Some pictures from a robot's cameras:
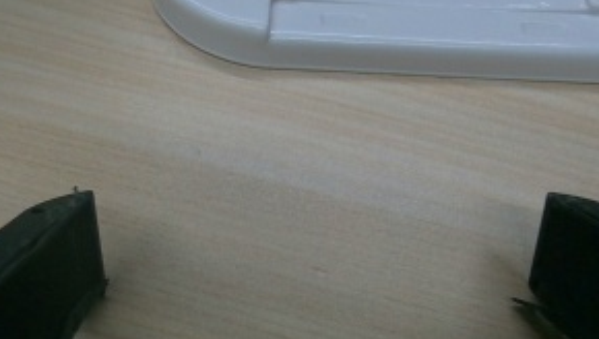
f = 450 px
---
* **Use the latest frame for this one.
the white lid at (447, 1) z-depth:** 13.0 centimetres
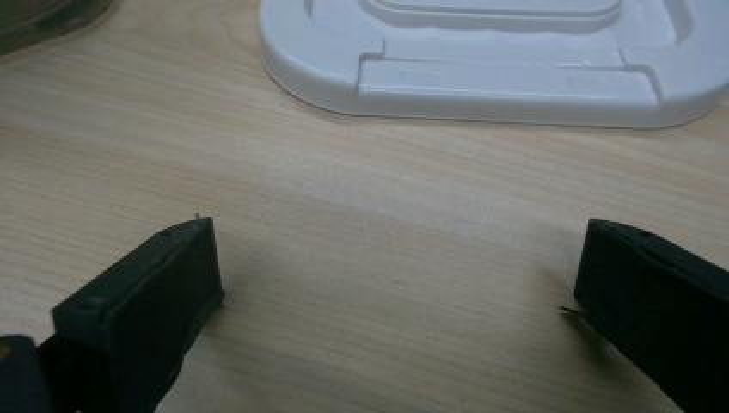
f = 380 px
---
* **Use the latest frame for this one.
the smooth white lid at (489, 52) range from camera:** 12.9 centimetres
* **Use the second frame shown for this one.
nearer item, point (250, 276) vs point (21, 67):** Point (250, 276)
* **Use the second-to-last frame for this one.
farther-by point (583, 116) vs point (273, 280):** 2.4 centimetres
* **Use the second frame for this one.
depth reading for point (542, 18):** 12.9 centimetres
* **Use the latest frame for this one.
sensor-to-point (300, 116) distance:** 12.4 centimetres
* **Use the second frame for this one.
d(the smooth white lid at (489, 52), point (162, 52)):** 11.9 centimetres
